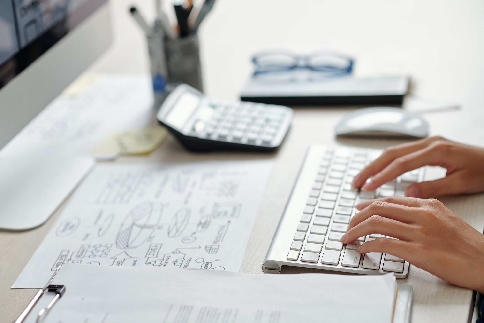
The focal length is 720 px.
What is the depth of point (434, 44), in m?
0.97
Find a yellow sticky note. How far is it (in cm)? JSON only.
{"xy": [131, 142], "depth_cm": 81.7}
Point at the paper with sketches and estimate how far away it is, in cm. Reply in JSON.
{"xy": [155, 218], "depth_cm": 68.3}
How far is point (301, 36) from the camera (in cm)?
106.2
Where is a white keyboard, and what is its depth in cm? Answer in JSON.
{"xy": [332, 216], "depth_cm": 64.8}
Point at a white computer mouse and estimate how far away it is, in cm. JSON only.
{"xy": [382, 123], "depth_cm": 77.6}
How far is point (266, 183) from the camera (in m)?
0.72
